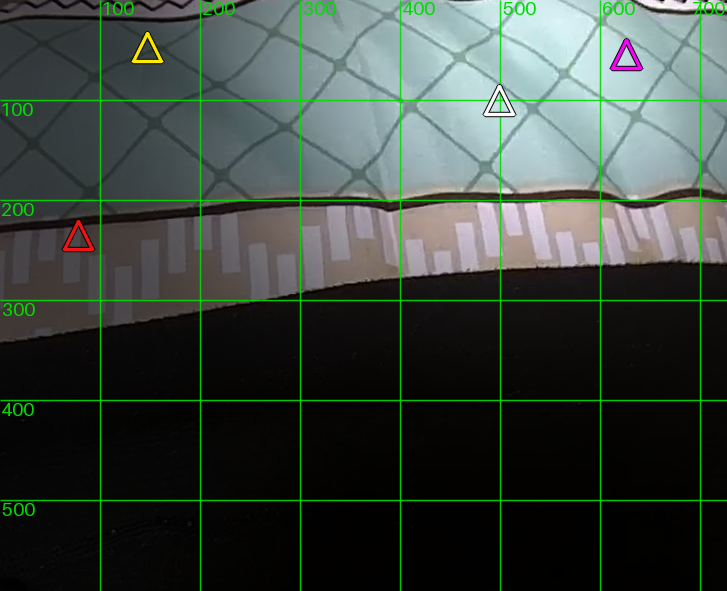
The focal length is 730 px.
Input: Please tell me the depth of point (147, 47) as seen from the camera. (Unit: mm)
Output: Approximately 208 mm.
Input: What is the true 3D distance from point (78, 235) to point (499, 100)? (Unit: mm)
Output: Approximately 123 mm.
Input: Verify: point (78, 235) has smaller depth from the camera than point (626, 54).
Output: Yep.
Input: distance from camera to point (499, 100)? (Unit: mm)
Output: Approximately 204 mm.
